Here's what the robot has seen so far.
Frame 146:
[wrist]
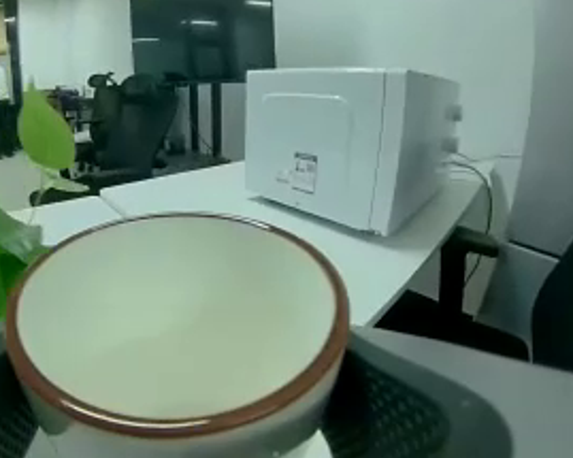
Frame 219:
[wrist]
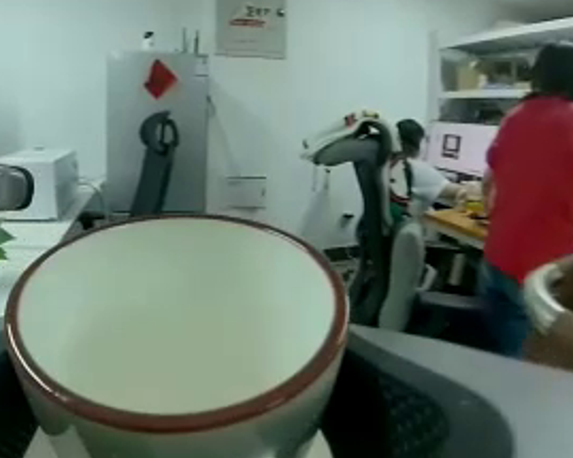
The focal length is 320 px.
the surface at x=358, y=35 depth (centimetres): 225.7
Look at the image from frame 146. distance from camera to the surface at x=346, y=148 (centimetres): 49.5
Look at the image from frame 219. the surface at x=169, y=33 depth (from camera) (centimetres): 174.0
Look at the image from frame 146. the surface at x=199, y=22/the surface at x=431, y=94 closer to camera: surface at x=431, y=94
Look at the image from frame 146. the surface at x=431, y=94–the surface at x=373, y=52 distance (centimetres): 96.1
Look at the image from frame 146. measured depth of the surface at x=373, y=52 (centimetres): 130.8
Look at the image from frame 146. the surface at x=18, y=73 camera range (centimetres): 332.9
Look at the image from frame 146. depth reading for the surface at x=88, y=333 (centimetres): 6.0
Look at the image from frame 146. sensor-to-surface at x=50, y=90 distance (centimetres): 361.8
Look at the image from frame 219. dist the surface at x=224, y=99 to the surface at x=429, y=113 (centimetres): 190.3
